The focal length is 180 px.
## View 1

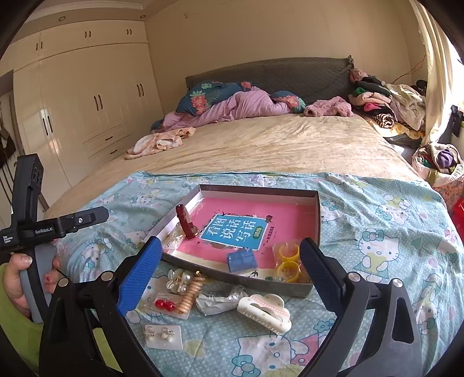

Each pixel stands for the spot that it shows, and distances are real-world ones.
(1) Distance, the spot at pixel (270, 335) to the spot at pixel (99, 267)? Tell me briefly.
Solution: About 370mm apart.
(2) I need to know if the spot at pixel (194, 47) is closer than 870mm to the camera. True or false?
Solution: false
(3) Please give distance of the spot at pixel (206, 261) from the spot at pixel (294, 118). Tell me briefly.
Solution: The distance is about 1215mm.
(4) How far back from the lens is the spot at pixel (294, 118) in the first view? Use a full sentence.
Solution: The camera is 1179mm from the spot at pixel (294, 118) in the first view.
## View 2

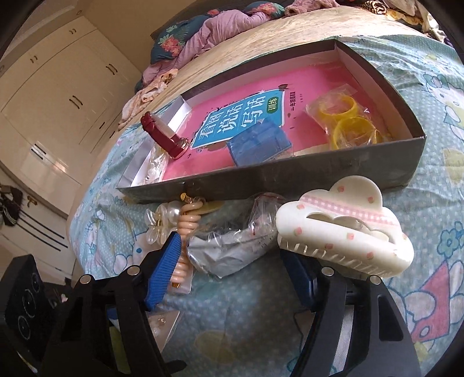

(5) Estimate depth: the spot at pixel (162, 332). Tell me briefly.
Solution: Around 98mm.
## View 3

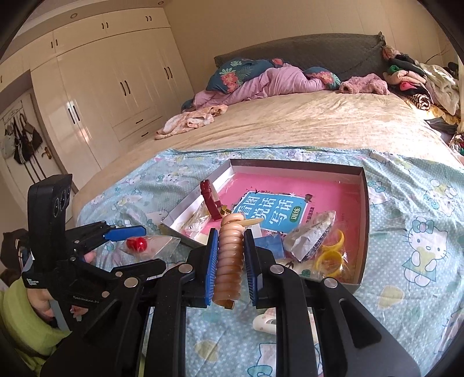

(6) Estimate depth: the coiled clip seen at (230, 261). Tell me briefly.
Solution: Around 106mm.
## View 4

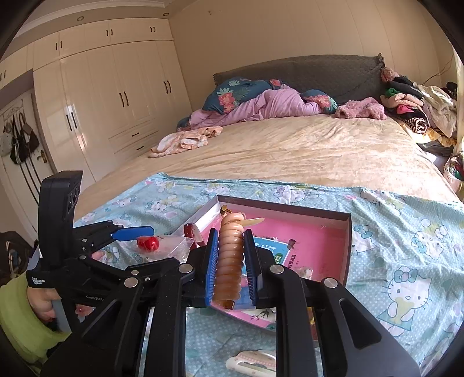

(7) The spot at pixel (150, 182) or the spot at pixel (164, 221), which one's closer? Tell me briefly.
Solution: Closer: the spot at pixel (164, 221)
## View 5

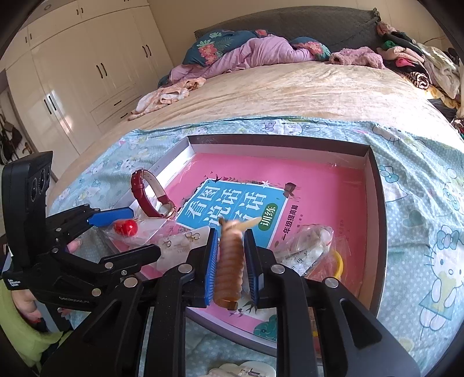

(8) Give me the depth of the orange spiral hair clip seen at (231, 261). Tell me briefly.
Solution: Estimated at 107mm.
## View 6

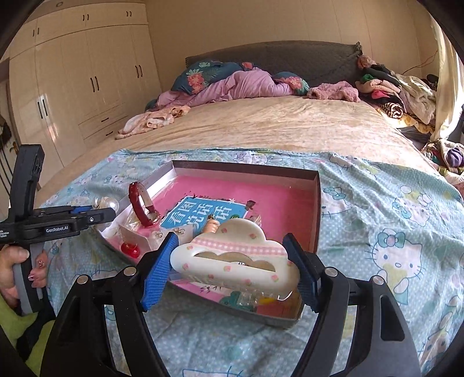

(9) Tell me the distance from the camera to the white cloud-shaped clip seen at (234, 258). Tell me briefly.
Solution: Maybe 96mm.
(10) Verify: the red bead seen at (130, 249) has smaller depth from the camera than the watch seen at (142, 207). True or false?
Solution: true
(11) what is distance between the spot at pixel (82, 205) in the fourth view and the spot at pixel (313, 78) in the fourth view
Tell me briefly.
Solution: Close to 2227mm.
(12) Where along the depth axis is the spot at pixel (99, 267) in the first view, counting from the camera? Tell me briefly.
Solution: Maybe 295mm.
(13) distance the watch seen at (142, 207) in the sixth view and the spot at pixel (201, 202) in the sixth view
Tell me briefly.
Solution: They're about 100mm apart.
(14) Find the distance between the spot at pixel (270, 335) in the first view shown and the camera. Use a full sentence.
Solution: The camera is 170mm from the spot at pixel (270, 335) in the first view shown.
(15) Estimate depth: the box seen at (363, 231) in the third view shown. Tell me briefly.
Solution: That's 179mm.
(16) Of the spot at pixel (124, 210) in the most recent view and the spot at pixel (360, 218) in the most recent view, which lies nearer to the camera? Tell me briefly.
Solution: The spot at pixel (360, 218) in the most recent view.
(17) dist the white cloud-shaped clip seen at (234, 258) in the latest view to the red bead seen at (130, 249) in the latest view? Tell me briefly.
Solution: My estimate is 161mm.
